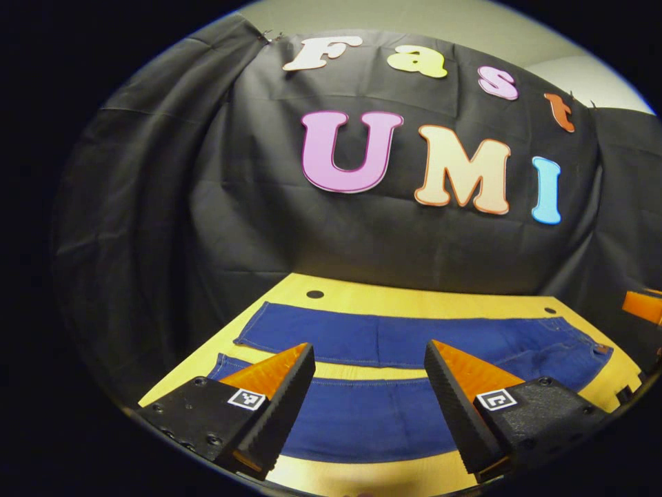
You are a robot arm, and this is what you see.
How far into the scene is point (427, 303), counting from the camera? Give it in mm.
583 mm.

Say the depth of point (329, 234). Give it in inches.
26.8 in.

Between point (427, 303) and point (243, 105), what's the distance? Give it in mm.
1023 mm.

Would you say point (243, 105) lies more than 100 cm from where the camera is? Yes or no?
No.

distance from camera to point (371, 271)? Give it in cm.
68.6 cm.

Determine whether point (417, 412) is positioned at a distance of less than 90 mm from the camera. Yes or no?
No.

